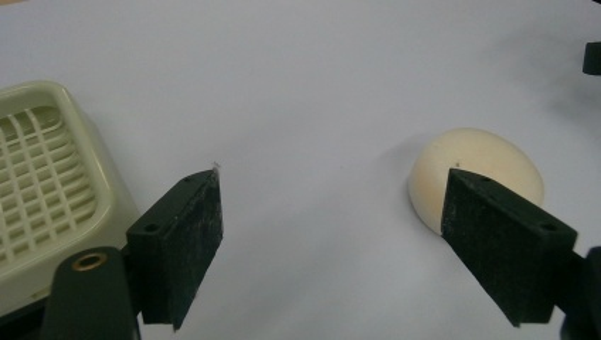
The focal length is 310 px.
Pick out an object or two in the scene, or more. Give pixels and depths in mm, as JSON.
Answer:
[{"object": "bun", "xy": [489, 166], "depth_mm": 163}]

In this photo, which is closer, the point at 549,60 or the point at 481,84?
the point at 481,84

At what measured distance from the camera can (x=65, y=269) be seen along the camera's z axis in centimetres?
6.1

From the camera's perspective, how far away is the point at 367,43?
28.5 centimetres

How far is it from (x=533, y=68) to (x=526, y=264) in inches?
11.46

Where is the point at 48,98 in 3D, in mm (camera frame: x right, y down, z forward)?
(-151, -43, 183)

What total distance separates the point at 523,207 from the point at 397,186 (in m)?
0.121

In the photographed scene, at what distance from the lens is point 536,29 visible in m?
0.320

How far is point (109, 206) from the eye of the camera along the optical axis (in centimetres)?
14.0

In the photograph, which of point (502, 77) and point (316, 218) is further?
point (502, 77)

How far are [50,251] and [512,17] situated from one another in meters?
0.438

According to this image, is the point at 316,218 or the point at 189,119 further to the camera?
the point at 189,119

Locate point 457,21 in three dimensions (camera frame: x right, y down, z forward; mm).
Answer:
(162, -154, 317)

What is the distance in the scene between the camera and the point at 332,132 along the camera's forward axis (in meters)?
0.218

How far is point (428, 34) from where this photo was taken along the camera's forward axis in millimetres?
300

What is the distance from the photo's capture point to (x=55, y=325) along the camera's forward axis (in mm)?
48

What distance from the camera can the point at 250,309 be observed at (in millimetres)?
148

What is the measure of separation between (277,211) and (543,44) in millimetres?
320
